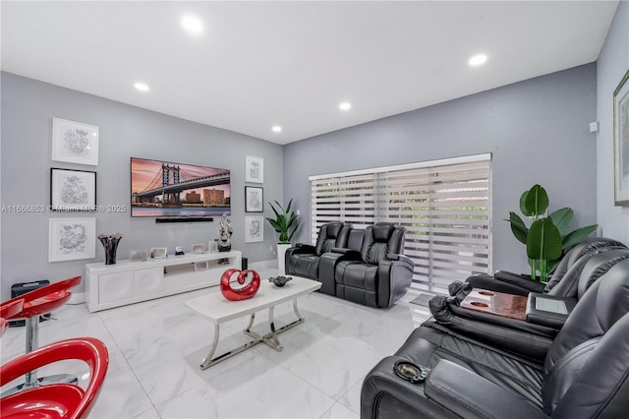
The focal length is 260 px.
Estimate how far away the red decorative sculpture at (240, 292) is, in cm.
232.6
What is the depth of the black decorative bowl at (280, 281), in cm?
275.1
